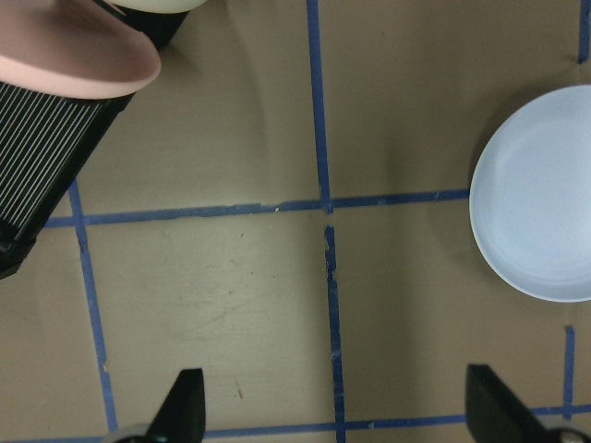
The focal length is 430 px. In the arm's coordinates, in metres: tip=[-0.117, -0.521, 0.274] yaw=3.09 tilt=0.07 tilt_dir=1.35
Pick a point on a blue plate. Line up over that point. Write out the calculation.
Blue plate: pixel (539, 189)
Going straight down, the gripper lands at: (313, 235)
Offset right in the picture ≈ 0.218 m
Offset up in the picture ≈ 0.043 m
Picture right, in the arm's axes = (cos(yaw), sin(yaw)) = (cos(3.09), sin(3.09)) = (-0.999, 0.052)
Picture up, in the arm's axes = (-sin(yaw), cos(yaw)) = (-0.052, -0.999)
Move = offset right * picture right + offset up * picture up = 0.218 * (-0.999, 0.052) + 0.043 * (-0.052, -0.999) = (-0.220, -0.032) m
Goal = tip + move = (-0.117, -0.521) + (-0.220, -0.032) = (-0.337, -0.553) m
Length of the move = sqrt((-0.220)^2 + (-0.032)^2) = 0.222 m
Lined up already (within 0.02 m)? 0.222 >= 0.02, so no
